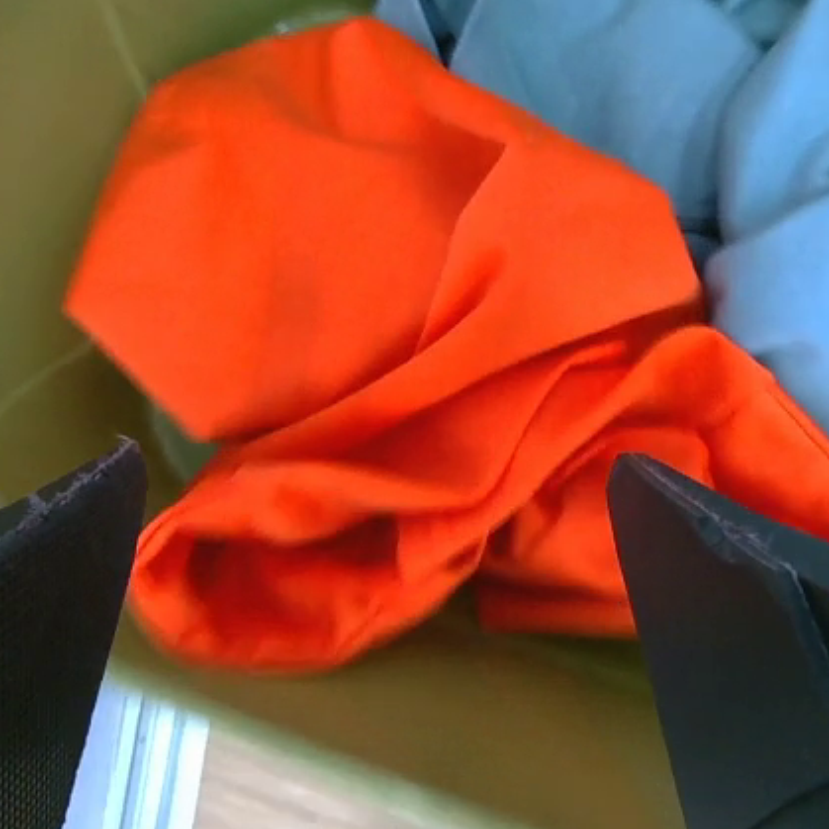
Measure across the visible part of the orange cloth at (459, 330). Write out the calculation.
Real size ≈ 20.8 cm
Edges: (394, 33), (525, 628)
Size in pixels = √((525 - 394)² + (628 - 33)²) = 609 px
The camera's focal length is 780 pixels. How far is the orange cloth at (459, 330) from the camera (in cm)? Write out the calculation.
Depth = focal length × real size / size in pixels = 780 × 20.8 / 609 = 26.6 cm
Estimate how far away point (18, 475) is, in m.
0.280
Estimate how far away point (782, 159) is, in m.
0.222
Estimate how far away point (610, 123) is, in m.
0.261
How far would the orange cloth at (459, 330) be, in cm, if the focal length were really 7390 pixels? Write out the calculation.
Depth = focal length × real size / size in pixels = 7390 × 20.8 / 609 = 252.4 cm
